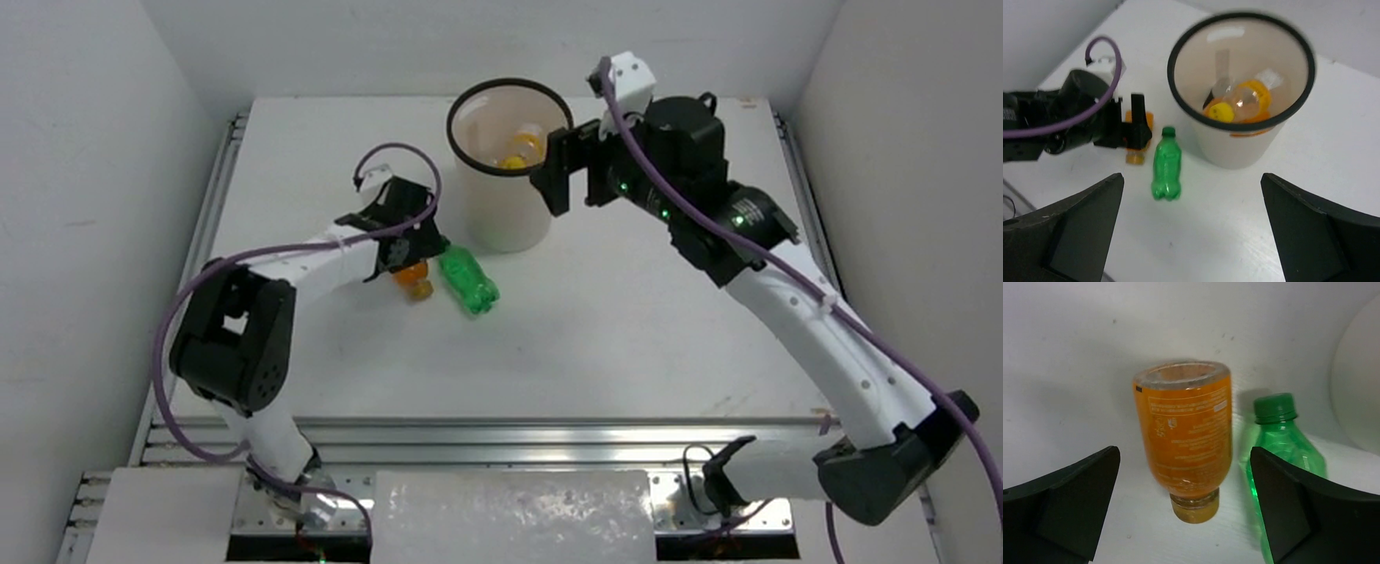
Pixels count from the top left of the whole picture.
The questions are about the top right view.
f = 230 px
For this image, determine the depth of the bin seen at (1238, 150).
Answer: Close to 36.1 cm.
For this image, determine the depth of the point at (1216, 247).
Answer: Close to 44.6 cm.
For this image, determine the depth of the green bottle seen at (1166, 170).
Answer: Close to 47.5 cm.
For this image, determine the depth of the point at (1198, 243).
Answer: Close to 45.2 cm.
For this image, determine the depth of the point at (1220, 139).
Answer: Close to 32.3 cm.
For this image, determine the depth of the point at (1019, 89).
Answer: Close to 67.0 cm.
